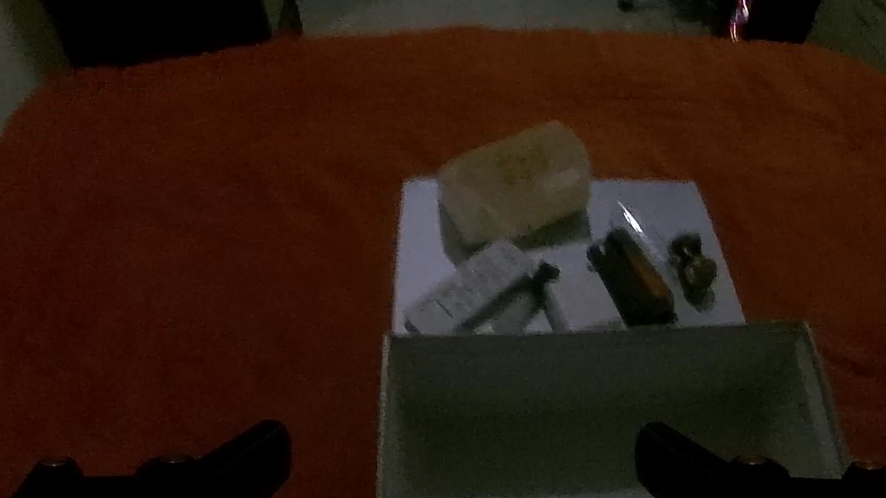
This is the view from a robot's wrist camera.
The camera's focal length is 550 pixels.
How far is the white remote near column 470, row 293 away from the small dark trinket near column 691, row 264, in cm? Roughly 22.4 centimetres.
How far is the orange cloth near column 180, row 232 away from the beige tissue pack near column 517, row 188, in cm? Roughly 40.8 centimetres.
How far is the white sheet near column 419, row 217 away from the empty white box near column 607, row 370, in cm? Roughly 26.9 centimetres.
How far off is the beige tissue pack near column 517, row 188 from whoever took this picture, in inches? About 21.5 inches from the camera.
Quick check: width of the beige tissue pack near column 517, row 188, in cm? roughly 9.9 centimetres
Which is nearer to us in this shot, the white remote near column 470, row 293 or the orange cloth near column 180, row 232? Should be the white remote.
